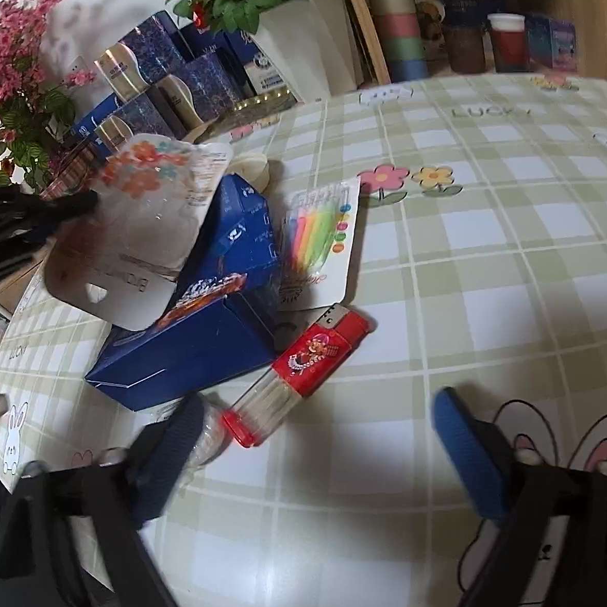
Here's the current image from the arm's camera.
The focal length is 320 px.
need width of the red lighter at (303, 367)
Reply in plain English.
About 23 millimetres, judging by the image.
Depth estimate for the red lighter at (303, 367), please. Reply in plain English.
That's 145 millimetres.
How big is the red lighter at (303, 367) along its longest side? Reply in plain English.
Estimated 84 millimetres.
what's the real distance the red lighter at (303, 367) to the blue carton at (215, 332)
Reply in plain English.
Approximately 44 millimetres.
